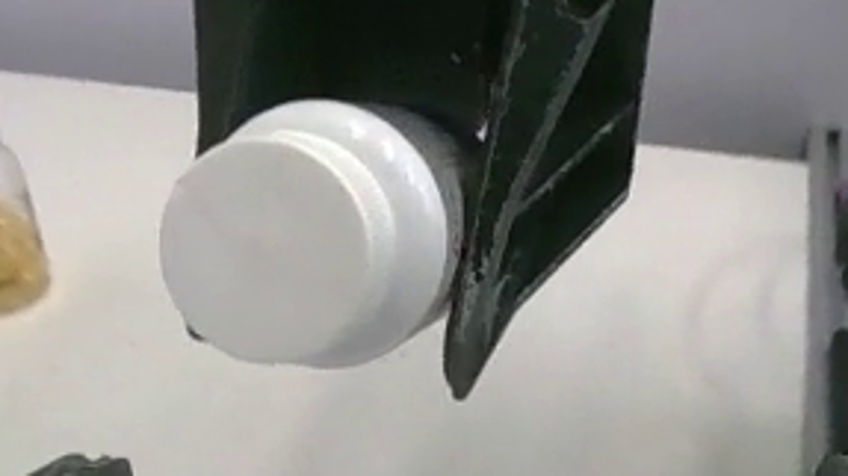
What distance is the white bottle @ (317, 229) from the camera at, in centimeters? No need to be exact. It's roughly 19 cm from the lens.
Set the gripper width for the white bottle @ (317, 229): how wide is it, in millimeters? 53 mm, roughly.
